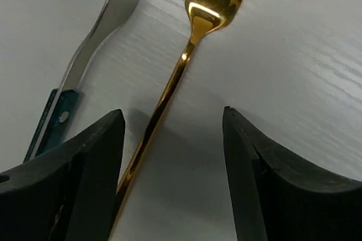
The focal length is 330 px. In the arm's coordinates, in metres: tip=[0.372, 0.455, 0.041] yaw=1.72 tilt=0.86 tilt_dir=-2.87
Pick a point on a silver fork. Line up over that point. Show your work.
Silver fork: at (108, 12)
Going straight down, the gripper lands at: (174, 114)
Error right in the image ~ -0.025 m
Error up in the image ~ 0.046 m
Image right, in the arm's axes = (cos(yaw), sin(yaw)) = (cos(1.72), sin(1.72)) = (-0.149, 0.989)
Image up, in the arm's axes = (-sin(yaw), cos(yaw)) = (-0.989, -0.149)
Move = error right * image right + error up * image up = -0.025 * (-0.149, 0.989) + 0.046 * (-0.989, -0.149) = (-0.042, -0.032) m
Goal = tip + move = (0.372, 0.455) + (-0.042, -0.032) = (0.330, 0.423) m
Distance to move = sqrt((-0.042)**2 + (-0.032)**2) = 0.053 m
Already lined up (within 0.02 m)? 0.053 >= 0.02, so no
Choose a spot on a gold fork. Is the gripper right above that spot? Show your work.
Gold fork: at (211, 7)
Going straight down, the gripper lands at: (174, 114)
Error right in the image ~ 0.018 m
Error up in the image ~ 0.047 m
Image right, in the arm's axes = (cos(yaw), sin(yaw)) = (cos(1.72), sin(1.72)) = (-0.149, 0.989)
Image up, in the arm's axes = (-sin(yaw), cos(yaw)) = (-0.989, -0.149)
Move = error right * image right + error up * image up = 0.018 * (-0.149, 0.989) + 0.047 * (-0.989, -0.149) = (-0.049, 0.011) m
Goal = tip + move = (0.372, 0.455) + (-0.049, 0.011) = (0.323, 0.466) m
Distance to move = sqrt((-0.049)**2 + 0.011**2) = 0.050 m
Lined up (within 0.02 m)? 0.050 >= 0.02, so no
